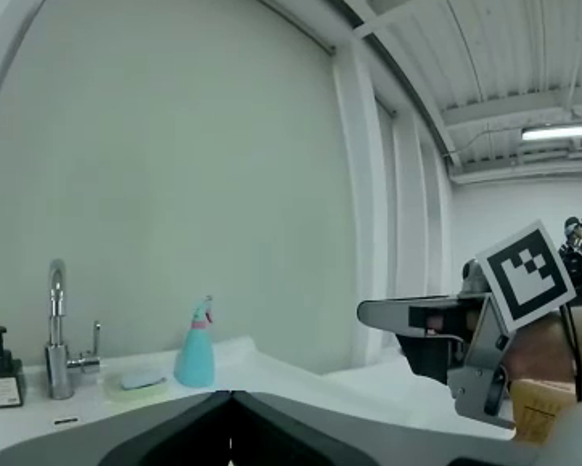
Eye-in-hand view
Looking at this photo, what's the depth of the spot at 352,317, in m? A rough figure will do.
1.32 metres
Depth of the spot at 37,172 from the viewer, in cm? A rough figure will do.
39 centimetres
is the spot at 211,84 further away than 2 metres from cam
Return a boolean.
False
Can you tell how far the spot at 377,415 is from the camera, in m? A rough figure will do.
0.37 metres
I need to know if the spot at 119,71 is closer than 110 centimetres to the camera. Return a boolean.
True
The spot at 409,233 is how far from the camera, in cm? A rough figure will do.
205 centimetres
